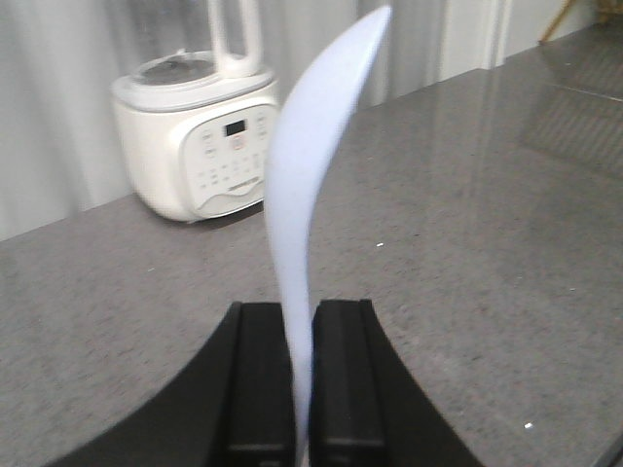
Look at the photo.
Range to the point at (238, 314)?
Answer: about 10.6 centimeters
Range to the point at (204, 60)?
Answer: about 61.4 centimeters
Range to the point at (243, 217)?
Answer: about 66.1 centimeters
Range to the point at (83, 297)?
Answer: about 55.1 centimeters
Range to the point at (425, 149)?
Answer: about 78.6 centimeters
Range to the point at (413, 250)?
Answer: about 56.0 centimeters
